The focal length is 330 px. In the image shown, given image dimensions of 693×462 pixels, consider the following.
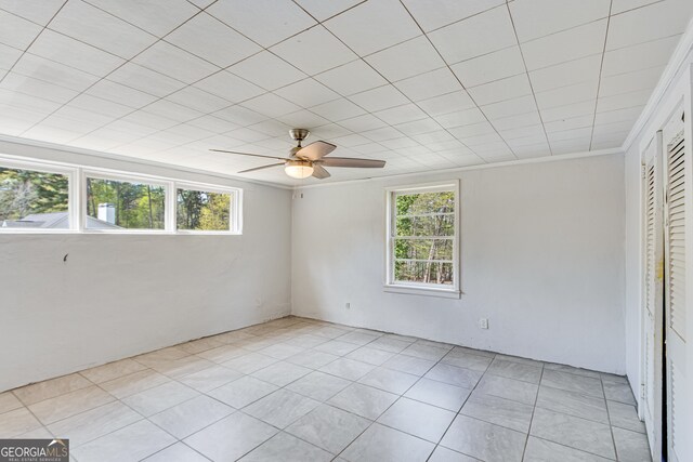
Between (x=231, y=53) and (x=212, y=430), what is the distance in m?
2.56

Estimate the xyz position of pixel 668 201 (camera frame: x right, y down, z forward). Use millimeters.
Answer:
(1833, -166, 1902)

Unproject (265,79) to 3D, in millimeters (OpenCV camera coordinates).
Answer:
(-490, -920, 2029)

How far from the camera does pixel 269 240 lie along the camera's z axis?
18.9 ft

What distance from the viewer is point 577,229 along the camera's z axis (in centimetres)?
372

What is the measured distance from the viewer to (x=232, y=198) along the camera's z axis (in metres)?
5.36

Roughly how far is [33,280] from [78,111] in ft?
6.21

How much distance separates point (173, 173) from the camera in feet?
14.7

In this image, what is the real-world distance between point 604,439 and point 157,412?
3.41m

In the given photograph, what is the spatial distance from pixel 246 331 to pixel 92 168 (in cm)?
294

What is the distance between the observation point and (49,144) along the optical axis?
3.37m

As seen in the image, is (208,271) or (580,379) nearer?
(580,379)

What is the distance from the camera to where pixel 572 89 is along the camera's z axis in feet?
7.00

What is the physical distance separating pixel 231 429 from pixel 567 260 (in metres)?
3.77

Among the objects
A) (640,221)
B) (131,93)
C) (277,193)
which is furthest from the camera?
(277,193)

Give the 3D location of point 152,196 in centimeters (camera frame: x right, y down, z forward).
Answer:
(-256, -46, 440)

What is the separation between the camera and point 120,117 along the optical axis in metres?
2.68

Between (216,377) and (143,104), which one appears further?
(216,377)

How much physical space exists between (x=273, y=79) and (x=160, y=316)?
11.8 ft

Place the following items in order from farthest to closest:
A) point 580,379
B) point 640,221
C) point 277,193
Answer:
1. point 277,193
2. point 580,379
3. point 640,221

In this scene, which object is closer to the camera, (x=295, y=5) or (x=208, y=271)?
(x=295, y=5)

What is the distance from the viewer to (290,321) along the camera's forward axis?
5711mm

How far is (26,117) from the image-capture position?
2656 millimetres
